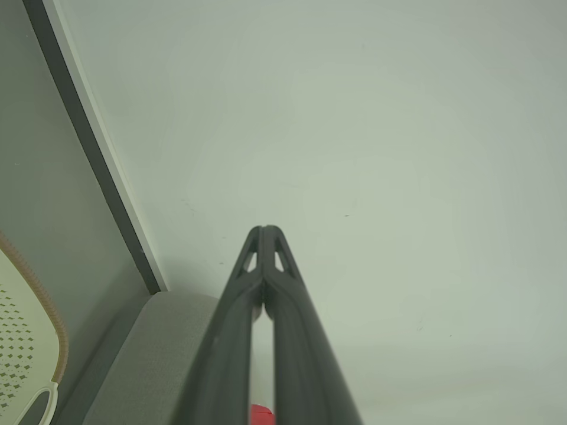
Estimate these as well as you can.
<question>Is the spot at (371, 307) farther from the camera than the spot at (11, 72)?</question>
<answer>yep</answer>
<question>Identify the one closer to the camera: the spot at (27, 224) or the spot at (169, 176).</question>
<answer>It's the spot at (27, 224).</answer>
<question>Compute the norm of the vector from the spot at (459, 48) to the spot at (477, 163). Use mm.</question>
<answer>Around 221 millimetres.</answer>
<question>Tell me the distance between the spot at (99, 306) and the spot at (371, 307). Use mm.</question>
<answer>About 700 millimetres.</answer>
<question>Quick check: how far is the spot at (11, 72) from the spot at (27, 224) in mm?</question>
<answer>Somewhere around 265 millimetres.</answer>
<question>Give me the range from the camera to the spot at (477, 163). Use mm.</question>
<answer>Close to 594 millimetres.</answer>
<question>Compare the depth of the spot at (99, 306) and the spot at (459, 48). Which is farther?</question>
<answer>I'd go with the spot at (99, 306).</answer>
